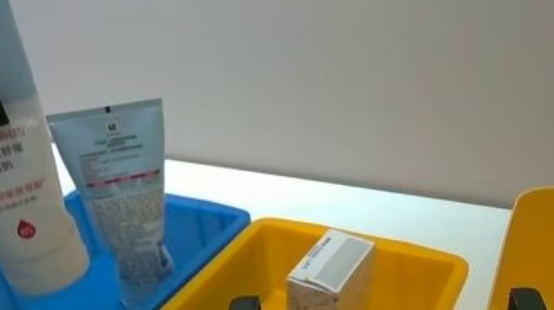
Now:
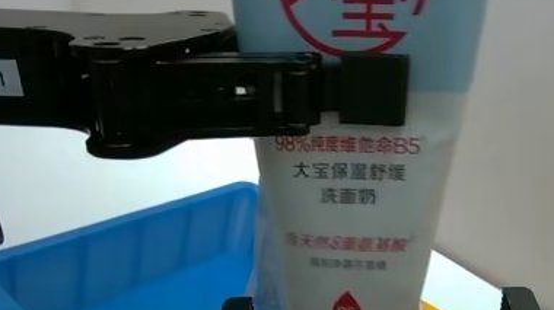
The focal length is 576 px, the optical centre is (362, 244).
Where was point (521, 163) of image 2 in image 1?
[333, 72]
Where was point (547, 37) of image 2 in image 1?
out of view
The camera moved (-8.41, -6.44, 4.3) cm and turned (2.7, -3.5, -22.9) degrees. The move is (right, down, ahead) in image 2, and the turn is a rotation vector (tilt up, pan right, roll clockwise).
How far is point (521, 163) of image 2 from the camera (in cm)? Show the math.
Match in image 1: (333, 72)
Lens distortion: small
With the camera's turn undone = (333, 72) rotated by (-2.7, 3.5, 22.9) degrees = (431, 109)
Shift in x = 431 - 521 = -90 px
Pixels from centre = 431 - 362 = 69 px
Depth = (focal length · move right - pixels from centre · move ahead) / shift = (576 · (-8.41) - 69 · 4.3) / (-90) = (-4844.16 - 296.7) / (-90) = -5140.86 / (-90) = 57.1 cm
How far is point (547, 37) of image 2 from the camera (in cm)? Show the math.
Match in image 1: out of view, so can't triangulate
Depth by eye ≈ 51.2 cm
